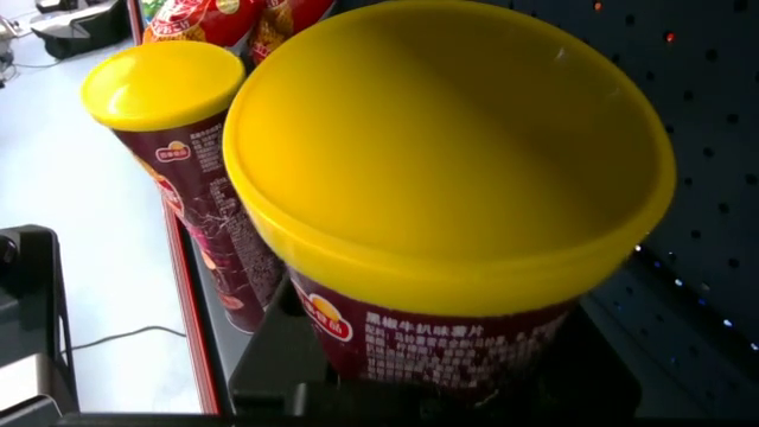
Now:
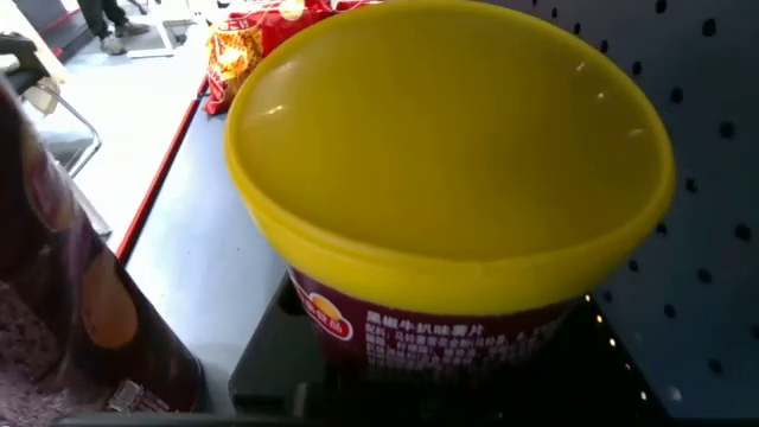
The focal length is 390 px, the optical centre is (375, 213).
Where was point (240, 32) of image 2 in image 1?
[184, 32]
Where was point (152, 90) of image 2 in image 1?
[0, 125]
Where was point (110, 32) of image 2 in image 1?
out of view
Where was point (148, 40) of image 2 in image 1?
out of view
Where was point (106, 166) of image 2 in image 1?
out of view
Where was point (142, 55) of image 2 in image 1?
out of view
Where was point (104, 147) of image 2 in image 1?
out of view
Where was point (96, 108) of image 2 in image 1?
out of view
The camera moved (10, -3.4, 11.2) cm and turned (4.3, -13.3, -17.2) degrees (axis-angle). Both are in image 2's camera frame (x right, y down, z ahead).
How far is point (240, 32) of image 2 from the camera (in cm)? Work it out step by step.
Match in image 1: (184, 32)
Lens distortion: small
Corrected for the turn = (184, 32) rotated by (-4.3, 13.3, 17.2) degrees = (340, 46)
Shift in x = 340 - 240 = 100 px
Pixels from centre = 340 - 375 = -35 px
Depth = (focal length × move right - pixels from centre × move ahead) / shift = (390 × 10 - (-35) × 11.2) / 100 = (3900 - (-392)) / 100 = 4292 / 100 = 42.9 cm
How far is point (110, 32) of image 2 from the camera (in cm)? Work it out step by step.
Match in image 1: out of view, so can't triangulate
Depth ≈ 271.4 cm
